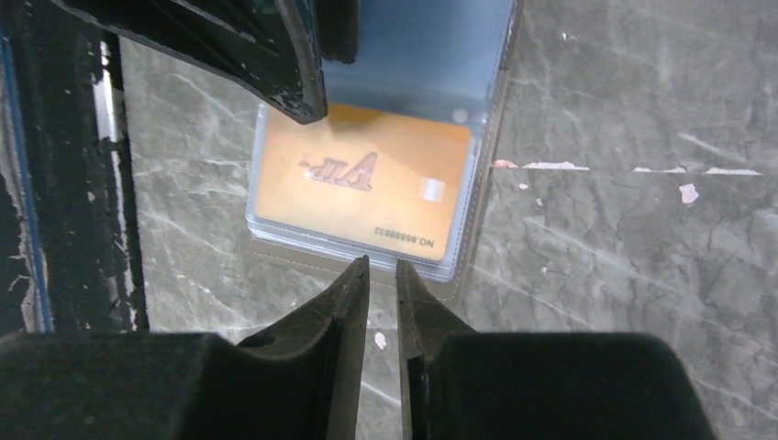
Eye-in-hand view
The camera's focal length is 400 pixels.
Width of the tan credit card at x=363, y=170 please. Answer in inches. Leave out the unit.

2.1

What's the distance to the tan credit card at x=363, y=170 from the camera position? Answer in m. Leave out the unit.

0.163

